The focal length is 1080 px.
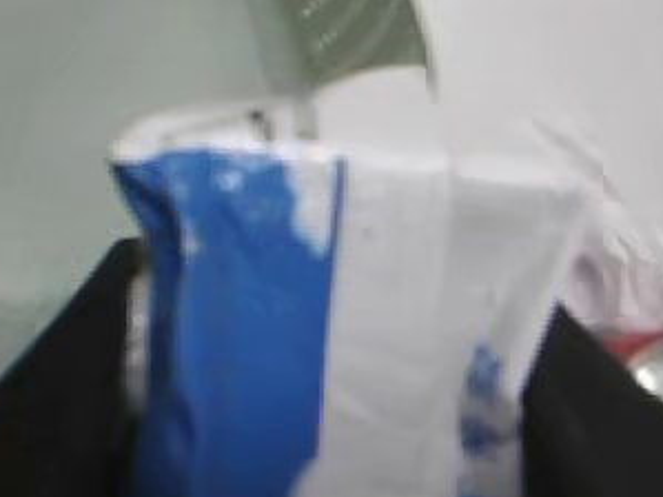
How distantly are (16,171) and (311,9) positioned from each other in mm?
105

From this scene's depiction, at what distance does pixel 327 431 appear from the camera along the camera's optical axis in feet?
0.271

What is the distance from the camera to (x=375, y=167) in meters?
0.080

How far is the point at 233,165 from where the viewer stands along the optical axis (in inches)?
3.08

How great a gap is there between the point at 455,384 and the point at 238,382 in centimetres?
1.7

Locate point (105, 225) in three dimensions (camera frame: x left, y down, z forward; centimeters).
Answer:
(7.1, -0.7, 34.4)

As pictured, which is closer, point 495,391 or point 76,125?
point 495,391

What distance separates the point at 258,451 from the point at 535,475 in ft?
0.072

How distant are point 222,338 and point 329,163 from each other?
1.5 cm

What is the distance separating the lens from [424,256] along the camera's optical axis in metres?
0.082

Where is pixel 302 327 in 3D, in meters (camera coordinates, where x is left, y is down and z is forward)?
(0.002, 0.006, 0.081)

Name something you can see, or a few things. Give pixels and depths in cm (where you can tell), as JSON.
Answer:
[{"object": "crumpled clear wrapper", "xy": [655, 260]}, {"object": "milk carton", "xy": [333, 387], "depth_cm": 8.2}]

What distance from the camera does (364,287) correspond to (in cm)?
8.1

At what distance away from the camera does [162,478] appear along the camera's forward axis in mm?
84

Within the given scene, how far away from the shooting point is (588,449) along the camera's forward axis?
0.268ft

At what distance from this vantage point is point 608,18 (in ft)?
1.243

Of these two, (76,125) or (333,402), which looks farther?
(76,125)

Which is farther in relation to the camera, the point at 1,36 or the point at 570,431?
the point at 1,36
